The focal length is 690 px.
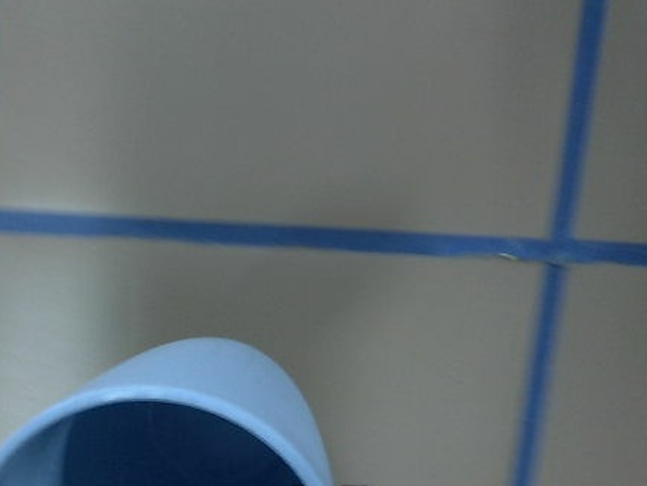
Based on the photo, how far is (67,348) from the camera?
28.7 cm

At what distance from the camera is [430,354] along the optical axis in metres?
0.30

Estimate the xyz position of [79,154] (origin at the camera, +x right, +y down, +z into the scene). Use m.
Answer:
(-0.100, -0.036, 0.281)

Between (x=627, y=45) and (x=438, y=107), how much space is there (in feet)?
0.28

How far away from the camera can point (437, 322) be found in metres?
0.30

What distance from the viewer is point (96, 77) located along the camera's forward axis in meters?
0.28

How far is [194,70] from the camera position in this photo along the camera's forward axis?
0.28 m

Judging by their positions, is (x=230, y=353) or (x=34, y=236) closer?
(x=230, y=353)

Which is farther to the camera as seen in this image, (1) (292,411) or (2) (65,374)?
(2) (65,374)

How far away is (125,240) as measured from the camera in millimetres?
285

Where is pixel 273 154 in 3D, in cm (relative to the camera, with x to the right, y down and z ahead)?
(-2.1, -3.6, 28.7)

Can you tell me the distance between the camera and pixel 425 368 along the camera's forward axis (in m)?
0.30

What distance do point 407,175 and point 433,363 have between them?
8.1 centimetres

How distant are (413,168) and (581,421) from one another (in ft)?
0.44

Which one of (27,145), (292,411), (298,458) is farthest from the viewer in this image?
(27,145)

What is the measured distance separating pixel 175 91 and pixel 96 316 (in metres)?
0.10

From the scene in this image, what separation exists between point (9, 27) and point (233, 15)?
0.294 ft

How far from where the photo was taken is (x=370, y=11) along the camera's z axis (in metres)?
0.29

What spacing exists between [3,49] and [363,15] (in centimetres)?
14.5

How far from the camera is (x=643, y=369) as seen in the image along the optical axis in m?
0.31

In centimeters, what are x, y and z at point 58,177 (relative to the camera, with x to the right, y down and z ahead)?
(-10.9, -2.7, 28.1)

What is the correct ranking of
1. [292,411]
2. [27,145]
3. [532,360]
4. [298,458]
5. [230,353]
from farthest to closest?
[532,360] → [27,145] → [230,353] → [292,411] → [298,458]

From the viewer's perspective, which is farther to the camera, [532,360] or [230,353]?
[532,360]
